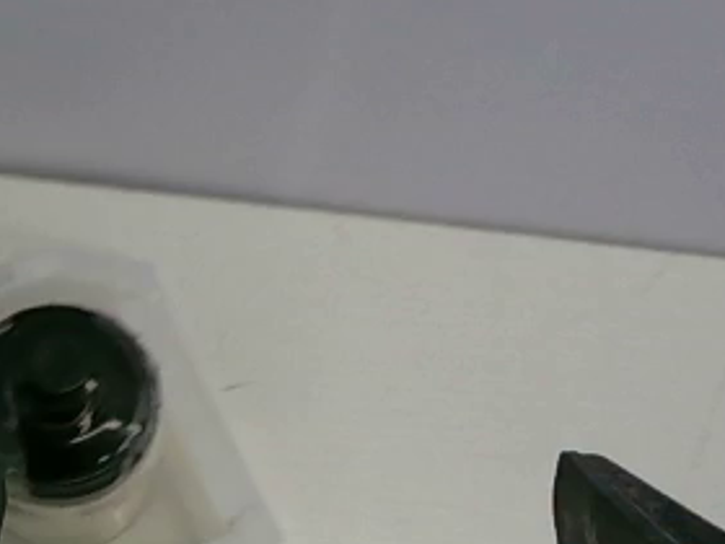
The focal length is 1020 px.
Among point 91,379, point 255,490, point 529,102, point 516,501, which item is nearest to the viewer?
point 91,379

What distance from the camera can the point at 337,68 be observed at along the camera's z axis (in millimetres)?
350

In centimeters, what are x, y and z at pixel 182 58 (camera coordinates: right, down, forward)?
(-6.1, -7.2, 34.7)

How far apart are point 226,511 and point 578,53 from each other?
0.686 feet

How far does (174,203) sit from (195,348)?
6.6cm

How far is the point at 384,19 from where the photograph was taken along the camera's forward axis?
325 millimetres

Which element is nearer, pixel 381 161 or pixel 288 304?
pixel 381 161

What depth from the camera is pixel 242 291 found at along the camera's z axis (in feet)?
1.419

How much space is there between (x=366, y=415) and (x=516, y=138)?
128mm

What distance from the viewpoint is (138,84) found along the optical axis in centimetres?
36.1

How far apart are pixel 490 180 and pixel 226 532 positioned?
175 millimetres

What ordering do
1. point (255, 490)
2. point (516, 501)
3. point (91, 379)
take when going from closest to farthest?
point (91, 379) → point (255, 490) → point (516, 501)

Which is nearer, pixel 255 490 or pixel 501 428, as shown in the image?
pixel 255 490

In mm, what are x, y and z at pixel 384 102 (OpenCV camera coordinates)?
(7, -60, 370)

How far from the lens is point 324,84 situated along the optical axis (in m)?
0.360

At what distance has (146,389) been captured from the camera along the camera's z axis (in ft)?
0.967

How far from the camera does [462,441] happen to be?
429 mm

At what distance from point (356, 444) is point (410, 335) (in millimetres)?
55

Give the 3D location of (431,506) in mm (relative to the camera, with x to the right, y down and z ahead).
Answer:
(28, 97, 416)

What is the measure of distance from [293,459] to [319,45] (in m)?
0.167

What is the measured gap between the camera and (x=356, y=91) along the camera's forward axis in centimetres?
36.3

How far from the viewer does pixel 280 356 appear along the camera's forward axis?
0.426m

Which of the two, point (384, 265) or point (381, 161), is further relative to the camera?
point (384, 265)
